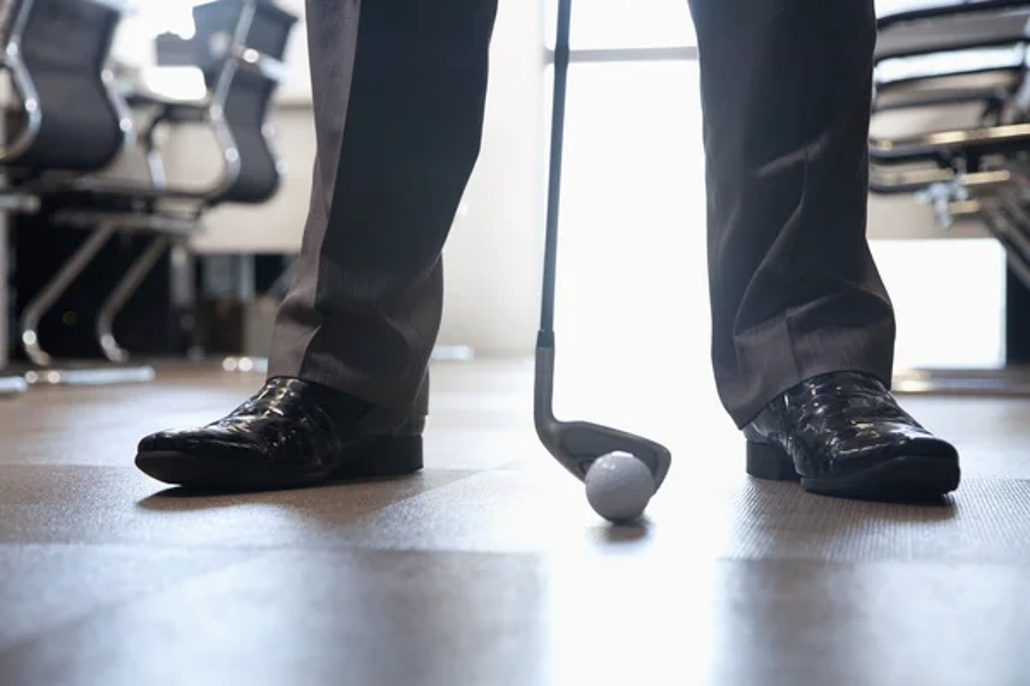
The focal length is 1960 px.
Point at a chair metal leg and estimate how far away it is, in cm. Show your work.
Location: (48, 302)
Opposite edges: (62, 385), (102, 223)
Size in pixels = sqrt((102 - 62)^2 + (385 - 223)^2) = 167 px
Actual size ≈ 35.5 cm
Depth = focal length * actual size / size in pixels = 1960 * 35.5 / 167 = 416.6 cm
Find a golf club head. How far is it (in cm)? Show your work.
Location: (586, 434)
Opposite edges: (534, 397), (661, 482)
Size in pixels = sqrt((661 - 534)^2 + (482 - 397)^2) = 153 px
Actual size ≈ 10.2 cm
Depth = focal length * actual size / size in pixels = 1960 * 10.2 / 153 = 130.7 cm
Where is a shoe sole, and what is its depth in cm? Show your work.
Location: (277, 474)
Opposite edges: (146, 474), (421, 460)
Size in pixels = sqrt((421 - 146)^2 + (474 - 460)^2) = 275 px
Actual size ≈ 19.4 cm
Depth = focal length * actual size / size in pixels = 1960 * 19.4 / 275 = 138.3 cm
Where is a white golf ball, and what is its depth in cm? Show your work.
Location: (618, 487)
Opposite edges: (608, 453), (630, 520)
Size in pixels = sqrt((630 - 608)^2 + (520 - 453)^2) = 71 px
Actual size ≈ 4.4 cm
Depth = focal length * actual size / size in pixels = 1960 * 4.4 / 71 = 121.5 cm
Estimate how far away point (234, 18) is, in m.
4.074
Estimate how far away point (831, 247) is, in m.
1.434
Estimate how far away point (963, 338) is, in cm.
550.3
